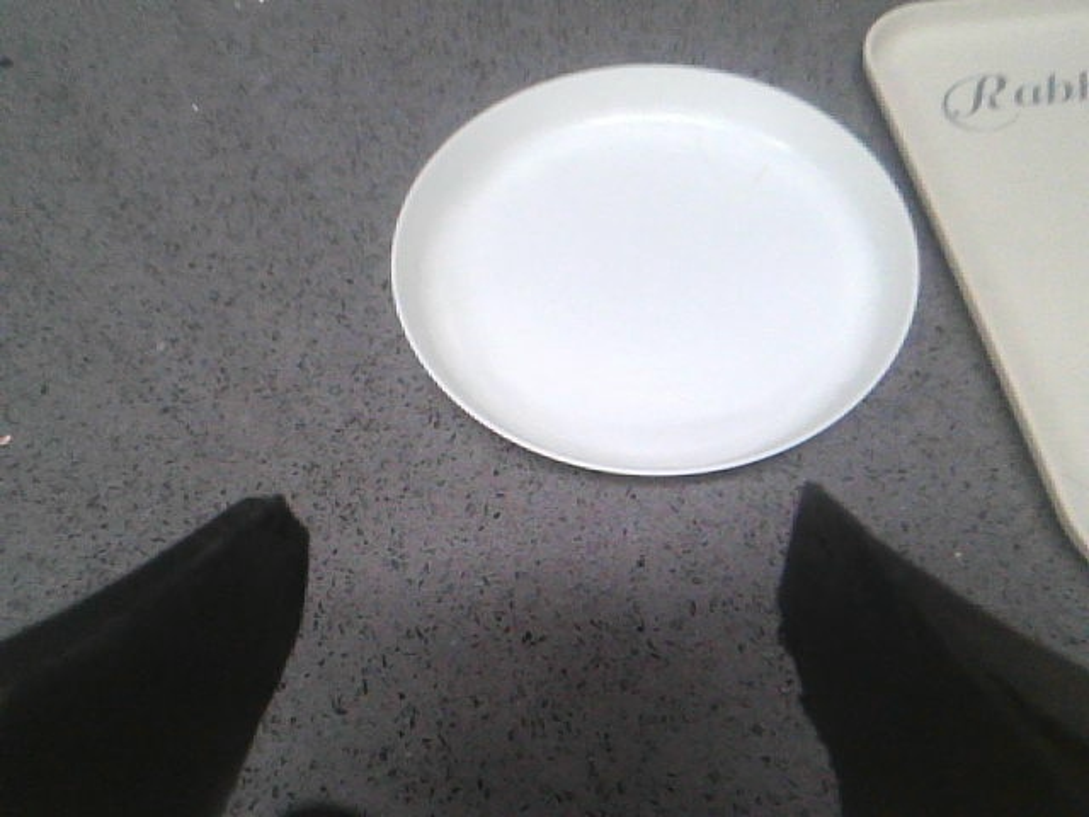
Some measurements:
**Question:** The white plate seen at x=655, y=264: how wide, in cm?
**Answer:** 18.3

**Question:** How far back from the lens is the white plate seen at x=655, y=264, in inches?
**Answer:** 12.5

